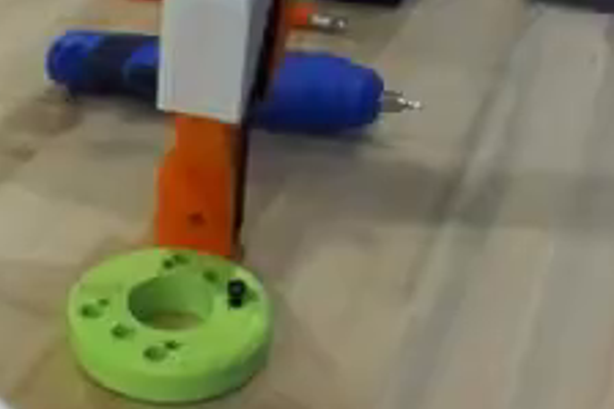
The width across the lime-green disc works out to 8.4 cm.
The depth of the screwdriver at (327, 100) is 57.6 cm.
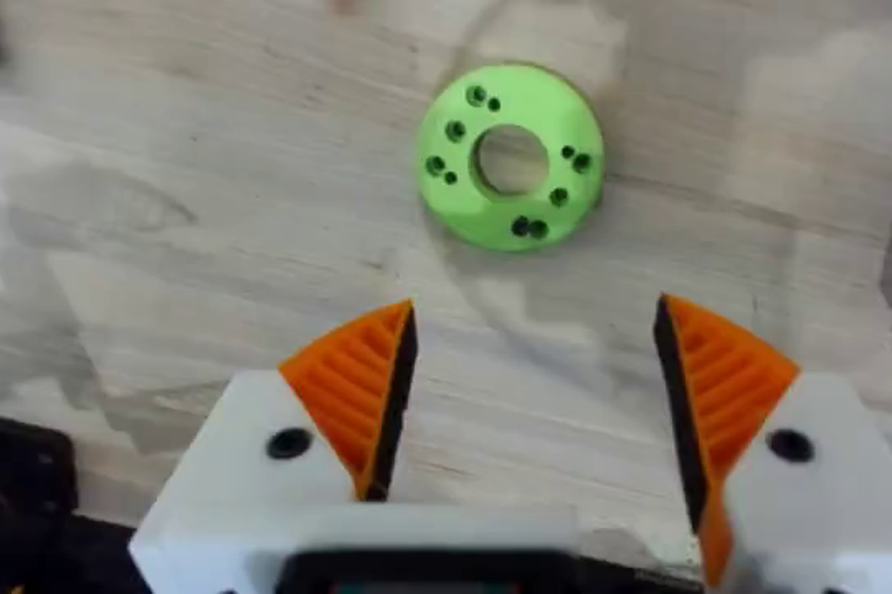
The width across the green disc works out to 8.6 cm.
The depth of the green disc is 26.9 cm.
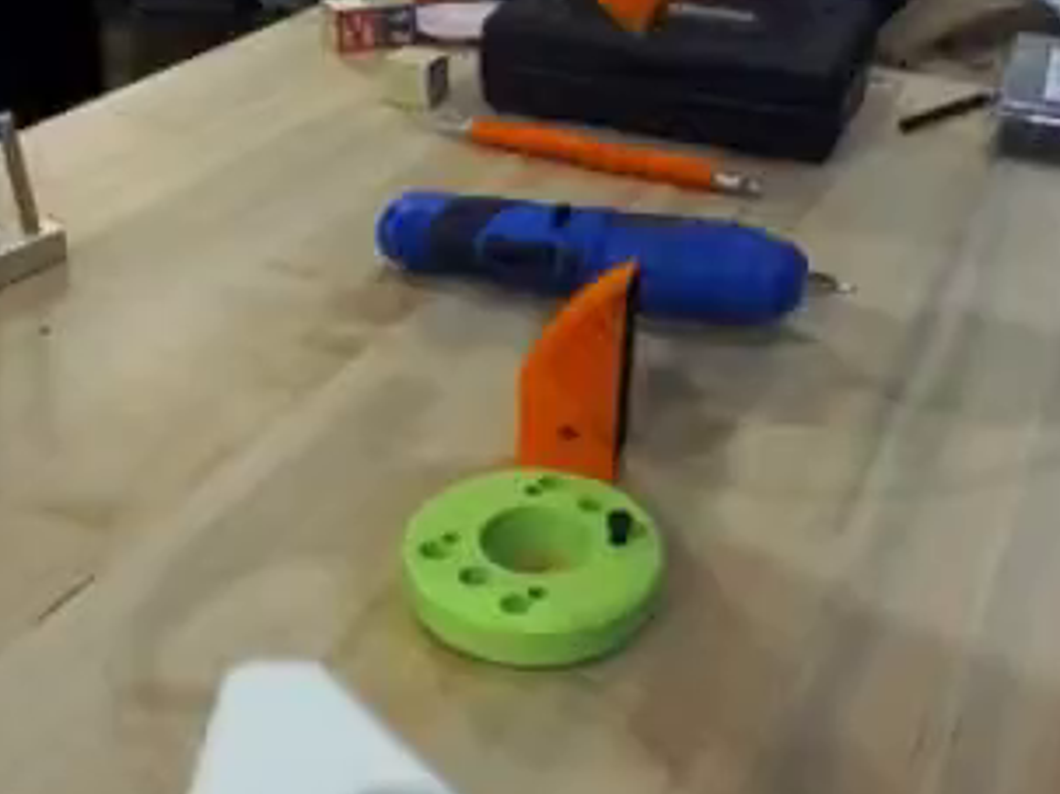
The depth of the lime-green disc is 44.9 cm.
